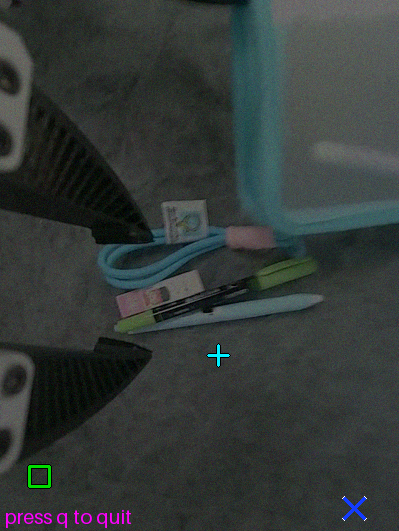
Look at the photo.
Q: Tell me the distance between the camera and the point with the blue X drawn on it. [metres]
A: 0.258 meters
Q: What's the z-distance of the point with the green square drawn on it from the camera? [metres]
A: 0.272 meters
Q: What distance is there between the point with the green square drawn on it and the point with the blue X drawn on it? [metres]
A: 0.224 meters
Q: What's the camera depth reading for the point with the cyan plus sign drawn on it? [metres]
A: 0.262 meters
